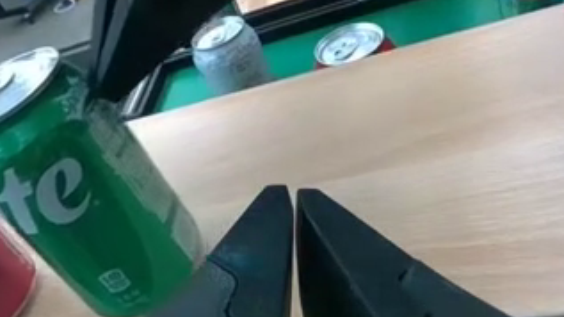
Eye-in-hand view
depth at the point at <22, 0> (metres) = 4.09
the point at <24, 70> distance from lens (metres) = 0.22
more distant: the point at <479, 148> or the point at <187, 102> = point at <187, 102>
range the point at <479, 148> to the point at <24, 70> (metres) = 0.21
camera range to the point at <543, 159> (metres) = 0.26
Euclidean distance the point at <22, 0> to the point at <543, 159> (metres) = 4.50
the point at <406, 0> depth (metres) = 0.70
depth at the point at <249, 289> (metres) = 0.07
